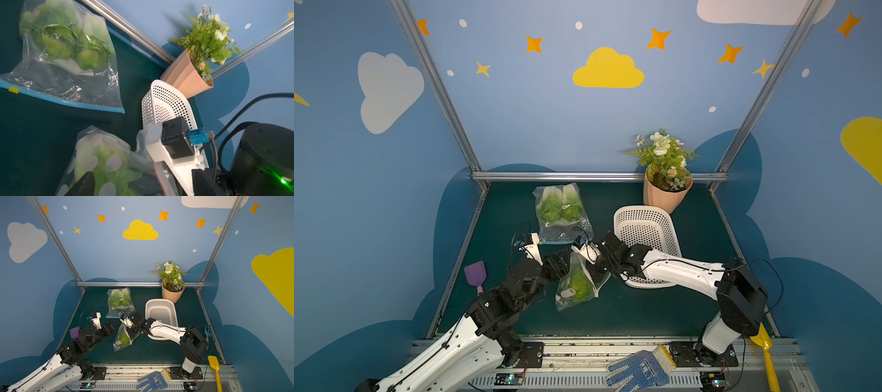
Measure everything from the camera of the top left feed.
Q1. For the next grasp on the chinese cabbages near 61,44, shift left or shift right?
A1. Left.

Q2. How far must you still advance to be level with the chinese cabbages near 61,44?
A2. 0.245 metres.

Q3. What vertical jog, in the end effector's frame, puts the fingertips in line with the chinese cabbages near 61,44?
A3. 0.059 metres up.

